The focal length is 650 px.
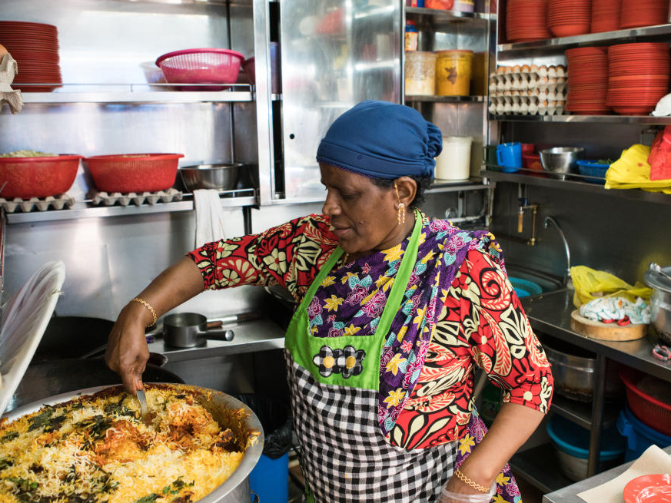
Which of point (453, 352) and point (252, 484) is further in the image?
point (252, 484)

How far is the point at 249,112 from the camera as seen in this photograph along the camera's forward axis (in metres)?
3.35

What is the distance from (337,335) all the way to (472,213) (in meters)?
2.75

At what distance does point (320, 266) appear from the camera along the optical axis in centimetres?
188

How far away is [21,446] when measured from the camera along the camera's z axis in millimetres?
1395

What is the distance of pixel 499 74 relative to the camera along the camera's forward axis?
364 centimetres

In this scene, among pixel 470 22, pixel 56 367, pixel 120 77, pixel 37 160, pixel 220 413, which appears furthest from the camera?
pixel 470 22

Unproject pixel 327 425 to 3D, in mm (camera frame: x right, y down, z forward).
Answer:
(-21, 439, 1635)

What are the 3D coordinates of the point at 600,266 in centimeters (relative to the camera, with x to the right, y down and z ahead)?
(151, 9, 362)

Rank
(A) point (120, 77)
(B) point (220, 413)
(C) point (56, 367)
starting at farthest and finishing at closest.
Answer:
(A) point (120, 77) → (C) point (56, 367) → (B) point (220, 413)

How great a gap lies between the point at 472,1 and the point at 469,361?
2.80 meters

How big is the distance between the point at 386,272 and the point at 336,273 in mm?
156

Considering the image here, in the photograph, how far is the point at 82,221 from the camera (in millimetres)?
3264

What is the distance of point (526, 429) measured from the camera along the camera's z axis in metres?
1.52

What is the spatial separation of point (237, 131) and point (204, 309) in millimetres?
996

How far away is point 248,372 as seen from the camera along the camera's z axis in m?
3.81

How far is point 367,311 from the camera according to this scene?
5.43 ft

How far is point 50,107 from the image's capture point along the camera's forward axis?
10.4 ft

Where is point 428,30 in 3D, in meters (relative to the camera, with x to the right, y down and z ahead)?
(0.59, -1.41, 4.09)

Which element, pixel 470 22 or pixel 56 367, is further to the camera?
pixel 470 22

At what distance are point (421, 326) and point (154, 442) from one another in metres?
0.67

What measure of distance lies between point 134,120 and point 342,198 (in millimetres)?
2119

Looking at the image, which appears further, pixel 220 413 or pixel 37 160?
pixel 37 160
